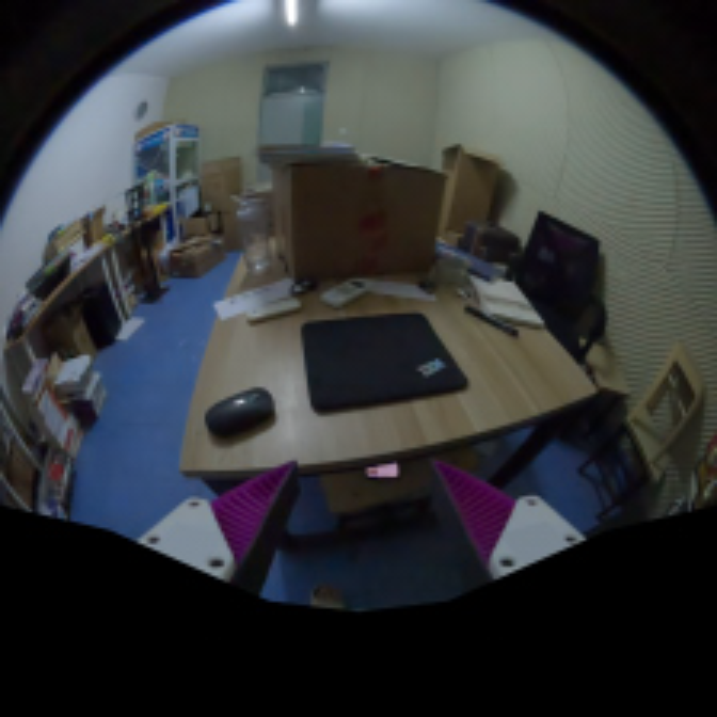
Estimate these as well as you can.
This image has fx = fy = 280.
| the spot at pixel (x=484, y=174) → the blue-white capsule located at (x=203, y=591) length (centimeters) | Not in frame. |
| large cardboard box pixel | (x=356, y=219) |
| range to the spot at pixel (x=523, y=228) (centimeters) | 180 |
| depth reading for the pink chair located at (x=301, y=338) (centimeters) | Pink chair not found. |
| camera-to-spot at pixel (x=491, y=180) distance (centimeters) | 177 |
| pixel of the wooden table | (x=497, y=408) |
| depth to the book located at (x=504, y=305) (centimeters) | 65 |
